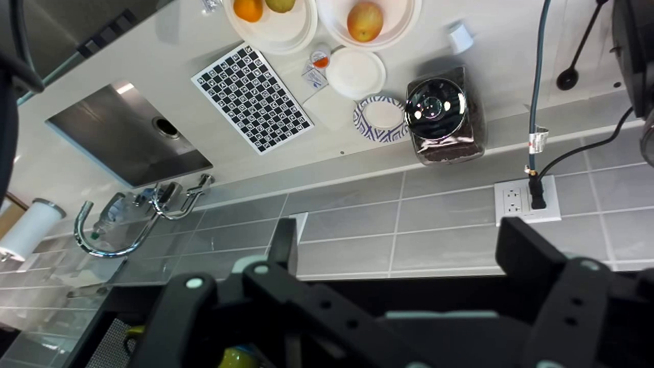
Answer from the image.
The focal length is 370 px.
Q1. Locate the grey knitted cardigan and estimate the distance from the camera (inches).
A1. grey knitted cardigan not found

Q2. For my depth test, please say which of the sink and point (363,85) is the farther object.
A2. the sink

